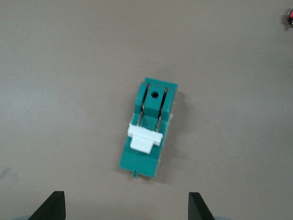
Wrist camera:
In image space, the end effector points at the switch @ column 151, row 103 after moving up.
Relative to the end effector, the switch @ column 151, row 103 falls on the right.
The forward offset of the switch @ column 151, row 103 from the gripper's fingertips along the approach axis is 0.08 meters.
